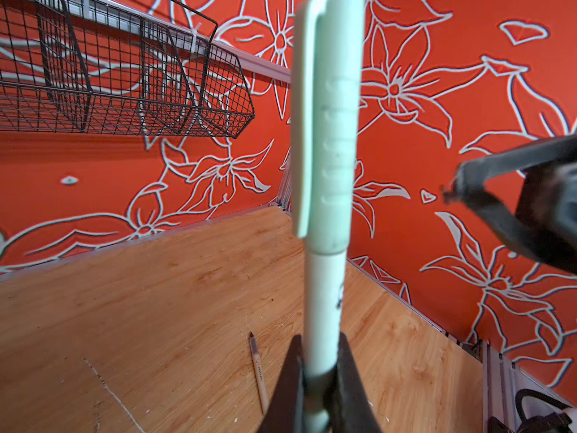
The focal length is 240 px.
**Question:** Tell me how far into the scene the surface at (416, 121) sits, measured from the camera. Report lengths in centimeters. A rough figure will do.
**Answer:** 60cm

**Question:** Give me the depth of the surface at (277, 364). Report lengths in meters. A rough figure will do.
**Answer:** 0.43m

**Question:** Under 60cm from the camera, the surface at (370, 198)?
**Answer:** no

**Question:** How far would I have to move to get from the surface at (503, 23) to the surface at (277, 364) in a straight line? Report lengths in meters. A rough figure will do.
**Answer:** 0.77m

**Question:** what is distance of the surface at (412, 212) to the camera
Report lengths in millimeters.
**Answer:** 653mm

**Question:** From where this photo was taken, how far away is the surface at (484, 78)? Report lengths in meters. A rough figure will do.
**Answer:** 0.49m

